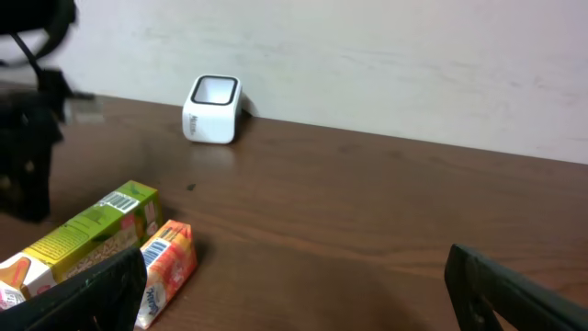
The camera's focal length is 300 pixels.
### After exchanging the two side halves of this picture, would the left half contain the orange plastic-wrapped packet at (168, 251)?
no

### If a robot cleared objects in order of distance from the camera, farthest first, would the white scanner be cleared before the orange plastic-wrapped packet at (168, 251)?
yes

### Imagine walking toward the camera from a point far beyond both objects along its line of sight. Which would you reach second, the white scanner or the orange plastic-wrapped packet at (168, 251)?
the orange plastic-wrapped packet

